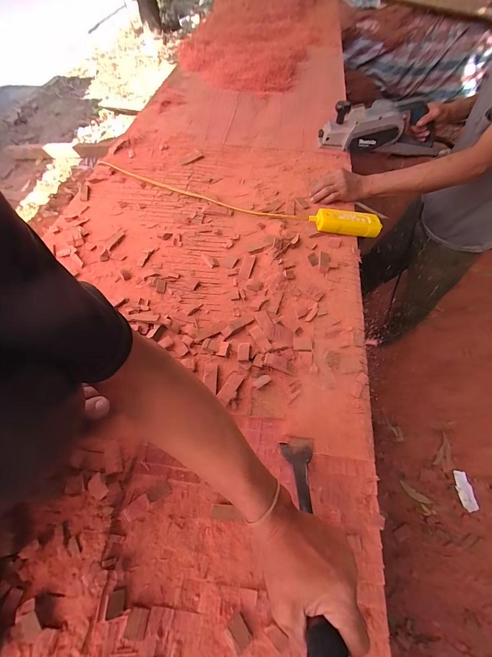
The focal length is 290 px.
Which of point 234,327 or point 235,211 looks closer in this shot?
point 234,327

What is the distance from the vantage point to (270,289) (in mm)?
632

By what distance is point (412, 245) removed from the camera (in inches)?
48.71

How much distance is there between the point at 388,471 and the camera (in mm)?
1317

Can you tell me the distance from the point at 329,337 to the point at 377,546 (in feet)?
1.096

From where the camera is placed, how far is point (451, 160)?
0.710 m

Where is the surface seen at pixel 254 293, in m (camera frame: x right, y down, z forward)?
(0.018, -0.075, 0.629)

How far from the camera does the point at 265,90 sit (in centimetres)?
125.8

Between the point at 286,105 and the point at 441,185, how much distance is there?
0.794 m

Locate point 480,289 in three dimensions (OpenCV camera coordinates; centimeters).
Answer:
(156.2, -26.1, 193.8)

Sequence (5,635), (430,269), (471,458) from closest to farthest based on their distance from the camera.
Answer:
(5,635) → (430,269) → (471,458)

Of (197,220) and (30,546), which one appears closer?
(30,546)

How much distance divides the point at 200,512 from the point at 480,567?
1.389 m

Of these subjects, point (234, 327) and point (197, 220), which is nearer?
point (234, 327)

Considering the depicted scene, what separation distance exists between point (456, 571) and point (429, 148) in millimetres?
1591

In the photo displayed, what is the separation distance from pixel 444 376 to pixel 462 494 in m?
0.571

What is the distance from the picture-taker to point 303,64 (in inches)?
56.27

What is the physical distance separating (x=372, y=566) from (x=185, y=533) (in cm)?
26.3

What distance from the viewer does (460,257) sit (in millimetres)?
1112

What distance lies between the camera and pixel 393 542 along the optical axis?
1197 millimetres

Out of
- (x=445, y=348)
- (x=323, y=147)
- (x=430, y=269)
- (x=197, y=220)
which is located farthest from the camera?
(x=445, y=348)

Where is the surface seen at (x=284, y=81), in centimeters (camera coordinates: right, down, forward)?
(17.1, -109.1, 128.8)

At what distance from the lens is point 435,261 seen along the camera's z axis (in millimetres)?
1187
